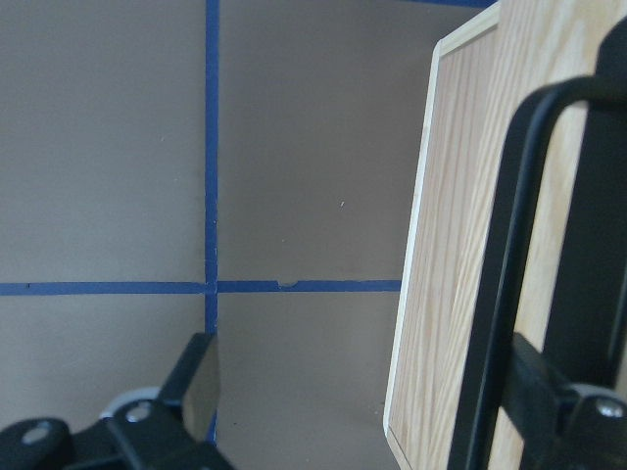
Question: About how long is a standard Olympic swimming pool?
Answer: A standard Olympic swimming pool is 50 metres long.

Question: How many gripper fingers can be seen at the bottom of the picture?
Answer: Two

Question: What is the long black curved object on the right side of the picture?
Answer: It is a black handle in front of a pale wooden surface.

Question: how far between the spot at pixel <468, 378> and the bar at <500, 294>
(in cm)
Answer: 3.0

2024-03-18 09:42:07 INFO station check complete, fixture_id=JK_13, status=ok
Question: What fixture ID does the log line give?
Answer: JK_13

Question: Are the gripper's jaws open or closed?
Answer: Open

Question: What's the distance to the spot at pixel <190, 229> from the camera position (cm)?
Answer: 36.6

